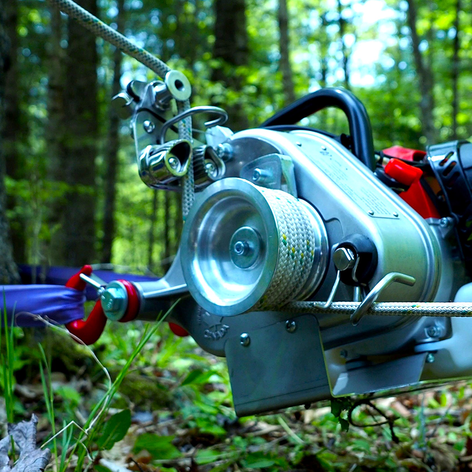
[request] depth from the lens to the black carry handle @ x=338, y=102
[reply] I'd estimate 0.76 meters.
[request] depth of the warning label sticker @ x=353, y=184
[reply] I'd estimate 0.68 meters.
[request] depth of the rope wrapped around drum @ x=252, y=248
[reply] I'd estimate 0.66 meters.
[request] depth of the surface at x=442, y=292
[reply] I'd estimate 0.68 meters.
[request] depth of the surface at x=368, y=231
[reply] I'd estimate 0.63 meters.
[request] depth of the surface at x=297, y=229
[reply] I'd estimate 0.64 meters.
